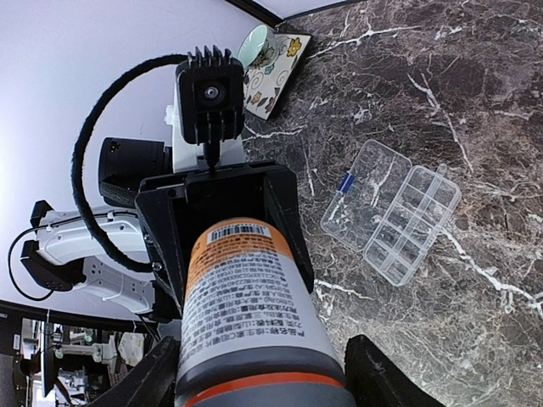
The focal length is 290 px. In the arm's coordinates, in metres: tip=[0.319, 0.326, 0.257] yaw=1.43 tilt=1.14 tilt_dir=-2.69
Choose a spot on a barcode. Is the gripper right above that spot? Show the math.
Barcode: at (234, 229)
Where the gripper would land: (454, 314)
Error right in the image ~ -0.019 m
Error up in the image ~ 0.051 m
Image right, in the arm's axes = (cos(yaw), sin(yaw)) = (cos(1.43), sin(1.43)) = (0.140, 0.990)
Image up, in the arm's axes = (-sin(yaw), cos(yaw)) = (-0.990, 0.140)
Move = error right * image right + error up * image up = -0.019 * (0.140, 0.990) + 0.051 * (-0.990, 0.140) = (-0.053, -0.012) m
Goal = tip + move = (0.319, 0.326) + (-0.053, -0.012) = (0.266, 0.314) m
Length of the move = sqrt((-0.053)**2 + (-0.012)**2) = 0.054 m
Lined up (within 0.02 m)? 0.054 >= 0.02, so no
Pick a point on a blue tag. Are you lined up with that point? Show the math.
Blue tag: at (348, 181)
Where the gripper would land: (454, 314)
Error right in the image ~ -0.115 m
Error up in the image ~ 0.194 m
Image right, in the arm's axes = (cos(yaw), sin(yaw)) = (cos(1.43), sin(1.43)) = (0.140, 0.990)
Image up, in the arm's axes = (-sin(yaw), cos(yaw)) = (-0.990, 0.140)
Move = error right * image right + error up * image up = -0.115 * (0.140, 0.990) + 0.194 * (-0.990, 0.140) = (-0.208, -0.087) m
Goal = tip + move = (0.319, 0.326) + (-0.208, -0.087) = (0.111, 0.239) m
Length of the move = sqrt((-0.208)**2 + (-0.087)**2) = 0.225 m
Lined up (within 0.02 m)? 0.225 >= 0.02, so no
